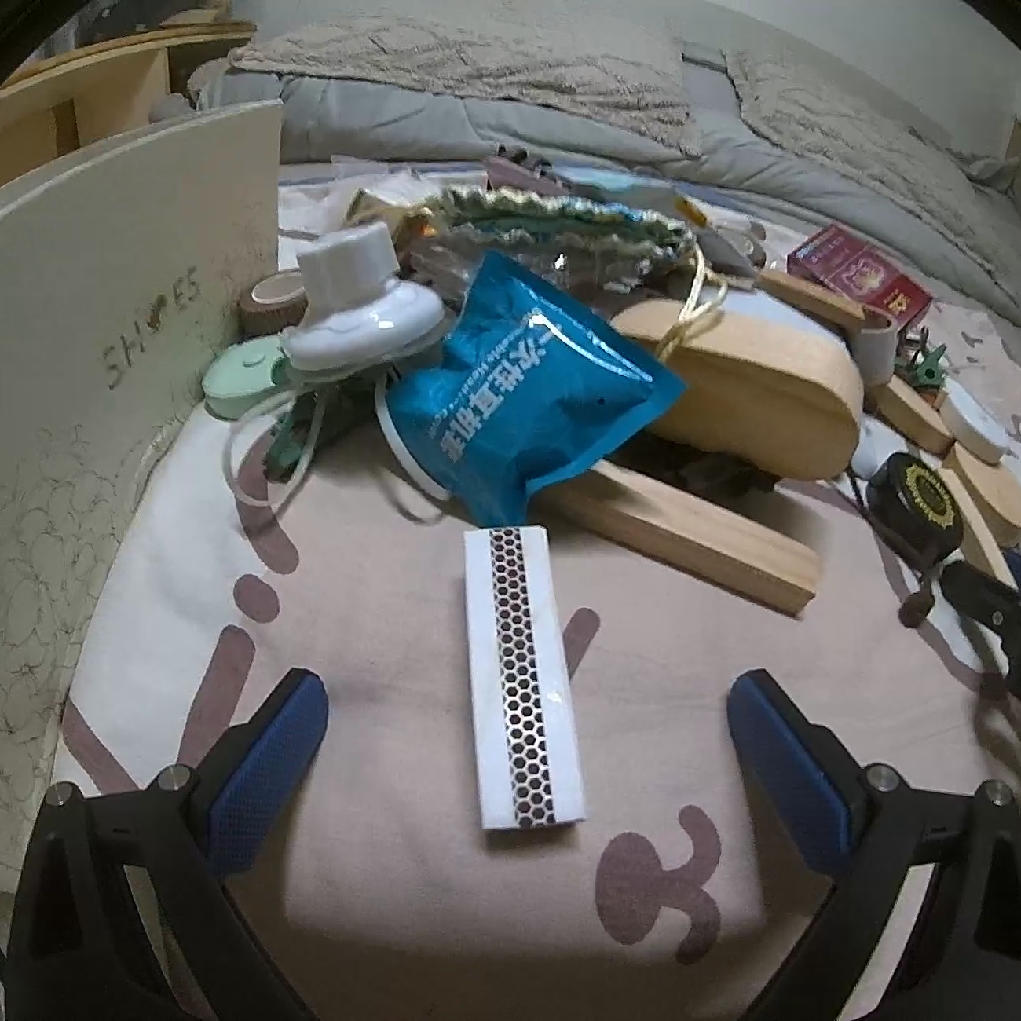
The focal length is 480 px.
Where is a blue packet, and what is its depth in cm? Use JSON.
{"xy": [536, 388], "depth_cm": 11.4}
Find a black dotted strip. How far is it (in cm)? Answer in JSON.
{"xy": [522, 704], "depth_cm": 8.7}
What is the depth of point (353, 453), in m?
0.15
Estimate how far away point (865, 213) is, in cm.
49.8
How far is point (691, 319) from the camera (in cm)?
11.5
